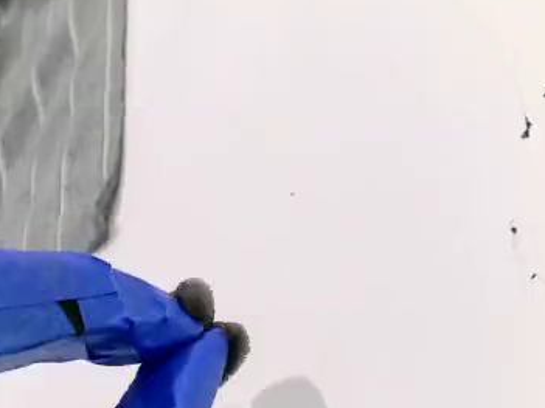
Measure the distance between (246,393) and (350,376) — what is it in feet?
0.096

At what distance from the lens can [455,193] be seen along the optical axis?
13.5 cm

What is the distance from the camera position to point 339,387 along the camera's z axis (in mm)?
137

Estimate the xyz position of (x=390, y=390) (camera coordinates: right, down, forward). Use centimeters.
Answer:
(2.2, 3.5, 13.0)

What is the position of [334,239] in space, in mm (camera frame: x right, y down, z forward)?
(13, 8, 151)

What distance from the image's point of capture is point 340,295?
145 mm

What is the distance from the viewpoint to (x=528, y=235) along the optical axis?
0.122 meters

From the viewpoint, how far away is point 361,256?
0.145m

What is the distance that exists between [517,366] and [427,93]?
6.0 centimetres

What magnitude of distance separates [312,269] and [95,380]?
8.0 cm

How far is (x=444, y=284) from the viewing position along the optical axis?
13.0cm

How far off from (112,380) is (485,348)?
0.108m

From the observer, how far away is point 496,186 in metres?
0.130

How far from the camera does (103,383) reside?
191 mm

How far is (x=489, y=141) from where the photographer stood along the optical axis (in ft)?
0.439

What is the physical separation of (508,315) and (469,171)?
0.029 metres

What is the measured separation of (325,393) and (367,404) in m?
0.011

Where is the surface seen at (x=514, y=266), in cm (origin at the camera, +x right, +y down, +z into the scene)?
(4.2, 1.1, 12.2)
